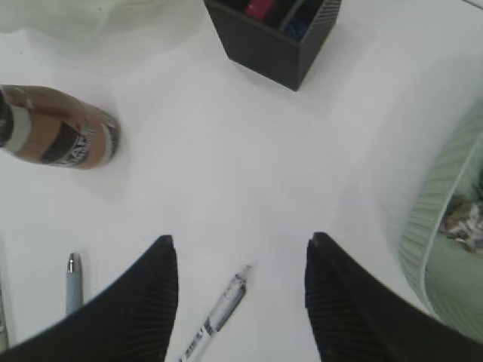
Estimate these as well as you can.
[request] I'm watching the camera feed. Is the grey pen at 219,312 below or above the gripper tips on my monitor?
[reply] The grey pen at 219,312 appears below the gripper tips in the picture.
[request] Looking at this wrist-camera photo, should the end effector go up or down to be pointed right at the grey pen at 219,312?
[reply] Go down to aim at the grey pen at 219,312.
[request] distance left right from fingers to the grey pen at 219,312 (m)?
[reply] From here, 0.015 m left.
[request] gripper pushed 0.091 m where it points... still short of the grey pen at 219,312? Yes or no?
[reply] yes
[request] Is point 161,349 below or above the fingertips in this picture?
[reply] Point 161,349 appears below the fingertips in the picture.
